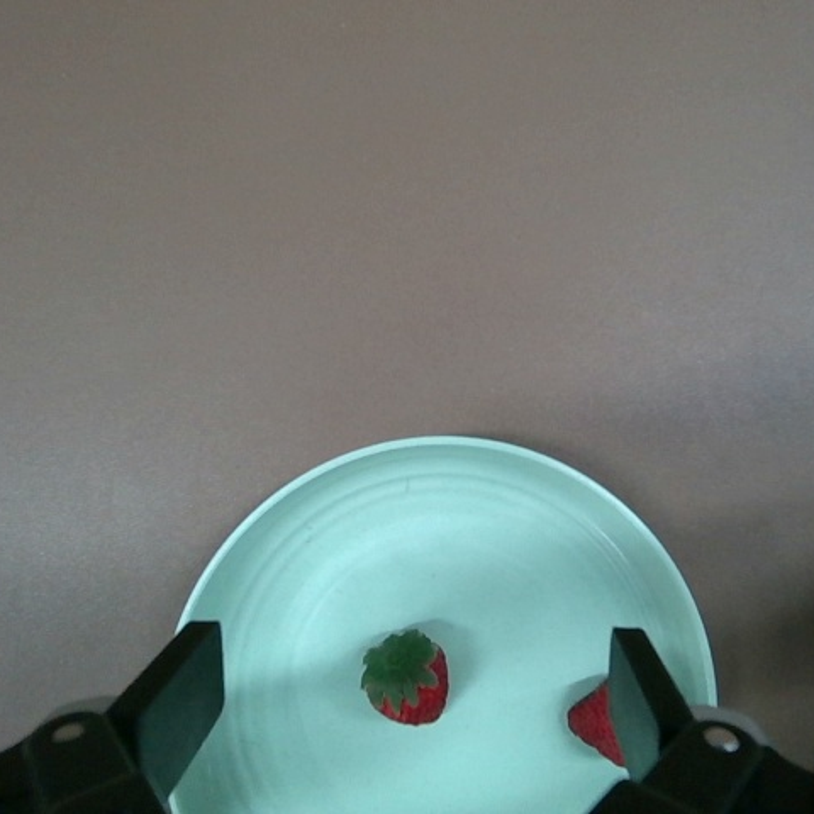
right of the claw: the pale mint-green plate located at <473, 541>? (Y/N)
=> Y
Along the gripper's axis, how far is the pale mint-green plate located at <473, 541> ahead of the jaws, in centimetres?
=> 9.5cm
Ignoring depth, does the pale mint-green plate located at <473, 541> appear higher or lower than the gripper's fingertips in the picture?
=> higher
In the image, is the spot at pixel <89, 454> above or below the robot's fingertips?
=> above
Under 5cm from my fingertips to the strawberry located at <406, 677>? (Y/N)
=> N
